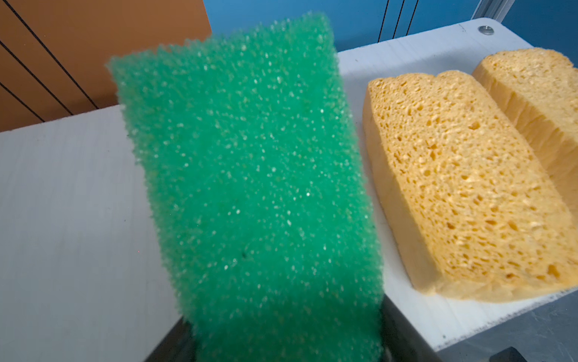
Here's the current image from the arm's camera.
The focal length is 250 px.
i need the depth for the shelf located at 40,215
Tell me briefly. Looks like 153 mm.
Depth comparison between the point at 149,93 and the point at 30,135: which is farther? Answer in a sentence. The point at 30,135 is further away.
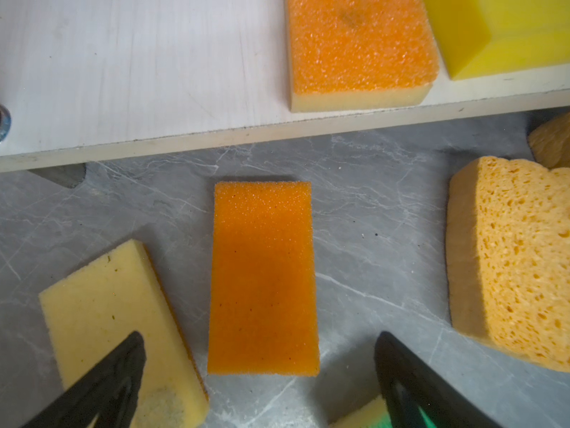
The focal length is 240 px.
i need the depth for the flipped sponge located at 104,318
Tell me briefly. Looks like 142 mm.
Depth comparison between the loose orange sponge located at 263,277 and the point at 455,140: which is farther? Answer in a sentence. The point at 455,140 is further away.
